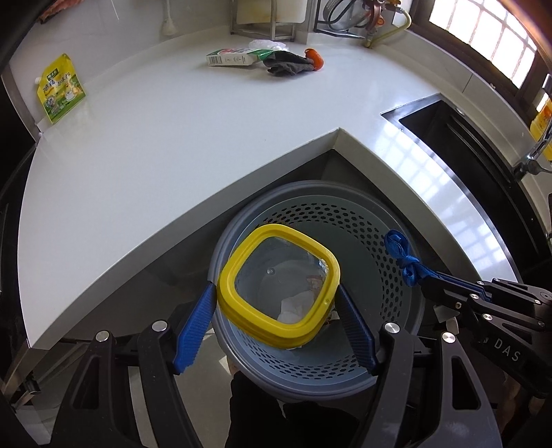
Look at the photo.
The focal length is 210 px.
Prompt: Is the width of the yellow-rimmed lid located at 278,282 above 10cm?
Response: Nope

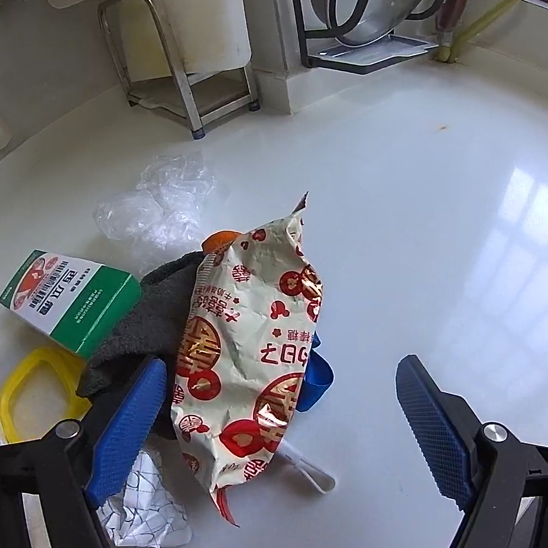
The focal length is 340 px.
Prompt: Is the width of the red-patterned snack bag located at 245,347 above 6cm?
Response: Nope

